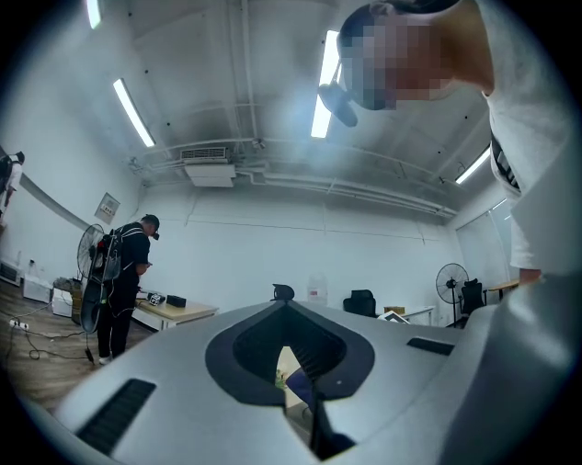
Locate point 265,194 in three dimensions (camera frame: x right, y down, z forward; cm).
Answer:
(-51.8, -77.2, 271.1)

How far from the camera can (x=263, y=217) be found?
2497mm

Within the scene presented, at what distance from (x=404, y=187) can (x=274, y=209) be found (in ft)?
10.38

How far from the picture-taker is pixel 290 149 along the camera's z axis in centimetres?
242.0

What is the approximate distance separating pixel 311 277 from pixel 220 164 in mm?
2322

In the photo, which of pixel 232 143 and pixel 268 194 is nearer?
pixel 232 143

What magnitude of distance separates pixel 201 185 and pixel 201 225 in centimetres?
85.2

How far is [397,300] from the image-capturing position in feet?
6.53

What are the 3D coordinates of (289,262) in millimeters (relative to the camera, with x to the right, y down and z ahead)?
(-29, 480, 2186)

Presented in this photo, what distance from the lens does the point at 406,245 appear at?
96.00 inches

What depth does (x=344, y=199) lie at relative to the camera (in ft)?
9.09

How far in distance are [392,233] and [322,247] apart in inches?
62.96

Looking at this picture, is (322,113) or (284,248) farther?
(284,248)

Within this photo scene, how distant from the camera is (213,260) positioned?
2.11 m

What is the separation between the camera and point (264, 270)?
2.11m

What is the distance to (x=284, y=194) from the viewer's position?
2736 mm

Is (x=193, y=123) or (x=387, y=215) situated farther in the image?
(x=387, y=215)

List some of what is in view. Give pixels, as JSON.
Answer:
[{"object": "person", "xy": [120, 283]}]
